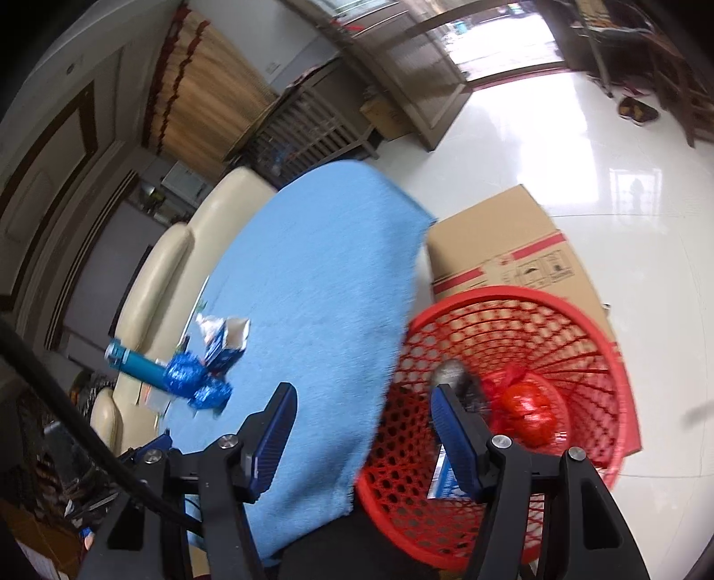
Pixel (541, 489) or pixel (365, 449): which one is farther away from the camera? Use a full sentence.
Given pixel (541, 489) and pixel (365, 449), the farther one from the lens is pixel (365, 449).

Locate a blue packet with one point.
(444, 482)

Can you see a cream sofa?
yep

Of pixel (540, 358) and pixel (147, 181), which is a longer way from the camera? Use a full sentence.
As for pixel (540, 358) and pixel (147, 181), the farther away is pixel (147, 181).

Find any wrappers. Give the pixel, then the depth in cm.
(188, 375), 33 centimeters

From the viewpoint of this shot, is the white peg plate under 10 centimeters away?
No white peg plate in view, so I can't say.

